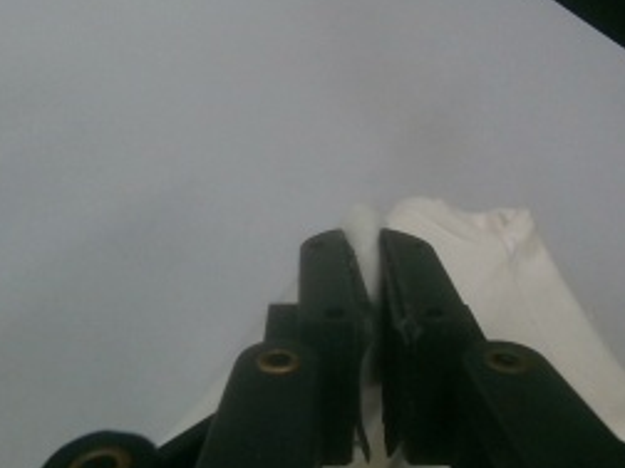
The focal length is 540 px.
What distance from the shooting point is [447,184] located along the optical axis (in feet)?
0.890

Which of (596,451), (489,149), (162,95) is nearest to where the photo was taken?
(596,451)

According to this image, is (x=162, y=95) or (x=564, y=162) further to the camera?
(x=564, y=162)

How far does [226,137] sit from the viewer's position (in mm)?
237

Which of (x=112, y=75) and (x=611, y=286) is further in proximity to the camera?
(x=611, y=286)

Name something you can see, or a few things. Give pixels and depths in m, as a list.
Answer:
- cloth [514, 305]: 0.220 m

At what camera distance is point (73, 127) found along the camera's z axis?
0.210 m

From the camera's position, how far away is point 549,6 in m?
0.445

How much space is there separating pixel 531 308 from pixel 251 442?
195 millimetres

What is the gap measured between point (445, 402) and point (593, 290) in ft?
0.732

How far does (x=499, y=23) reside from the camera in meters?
0.395

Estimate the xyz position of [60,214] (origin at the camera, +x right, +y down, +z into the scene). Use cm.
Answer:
(-8.8, -0.7, 18.8)

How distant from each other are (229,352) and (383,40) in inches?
8.84

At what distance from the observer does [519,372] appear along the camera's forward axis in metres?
0.068

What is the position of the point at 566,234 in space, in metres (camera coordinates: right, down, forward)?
(0.134, 0.000, 0.283)

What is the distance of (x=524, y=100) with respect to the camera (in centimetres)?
34.8

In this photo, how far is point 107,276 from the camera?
0.182 meters

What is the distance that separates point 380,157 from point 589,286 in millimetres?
122
